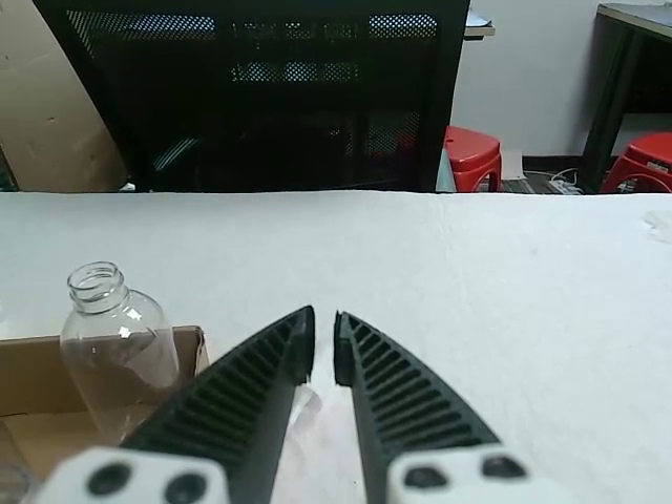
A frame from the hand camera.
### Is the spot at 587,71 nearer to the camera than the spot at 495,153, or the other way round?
The spot at 495,153

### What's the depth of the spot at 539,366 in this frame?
0.29 m

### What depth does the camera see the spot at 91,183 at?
1.41 m

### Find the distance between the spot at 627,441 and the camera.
0.25 m

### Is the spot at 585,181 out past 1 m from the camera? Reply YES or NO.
YES

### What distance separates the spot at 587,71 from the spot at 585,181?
0.48 m

